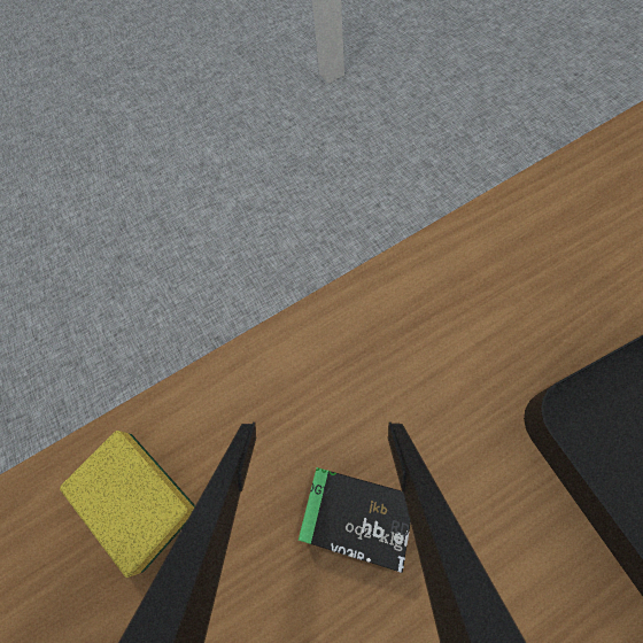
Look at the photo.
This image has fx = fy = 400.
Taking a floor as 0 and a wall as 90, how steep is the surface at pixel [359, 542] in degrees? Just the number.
0
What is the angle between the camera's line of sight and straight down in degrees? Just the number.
24
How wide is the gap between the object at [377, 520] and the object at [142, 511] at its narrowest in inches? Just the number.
3.8
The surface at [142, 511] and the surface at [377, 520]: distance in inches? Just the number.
7.7
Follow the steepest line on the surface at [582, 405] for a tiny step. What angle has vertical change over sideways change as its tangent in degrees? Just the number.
0
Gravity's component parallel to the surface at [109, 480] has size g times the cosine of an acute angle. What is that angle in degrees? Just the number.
90
